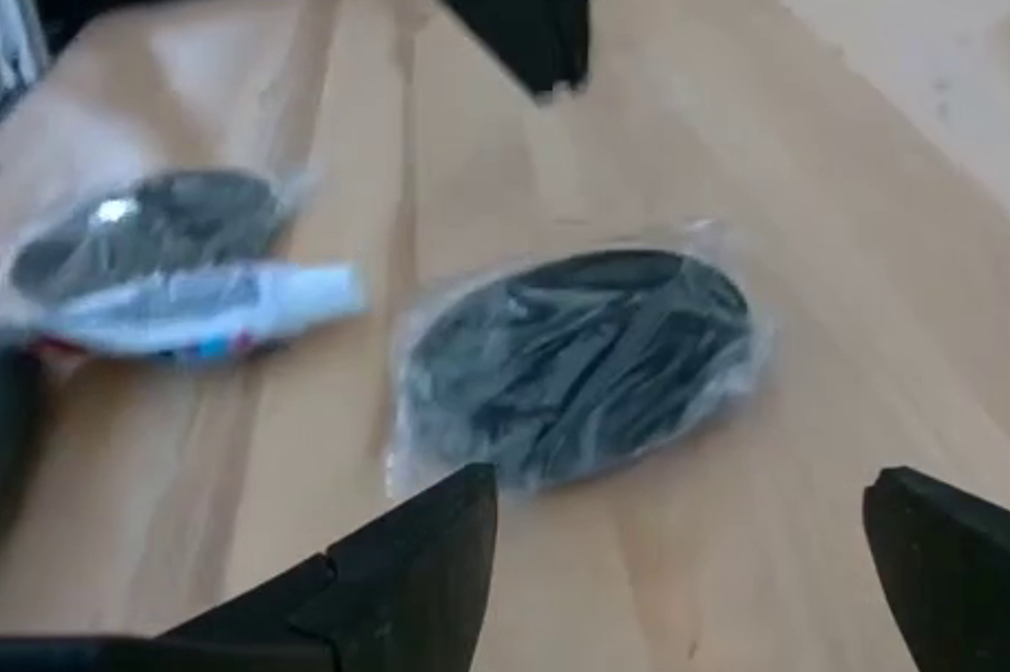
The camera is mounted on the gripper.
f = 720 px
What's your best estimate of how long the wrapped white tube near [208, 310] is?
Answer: about 8.9 centimeters
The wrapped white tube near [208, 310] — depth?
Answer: about 21.1 centimeters
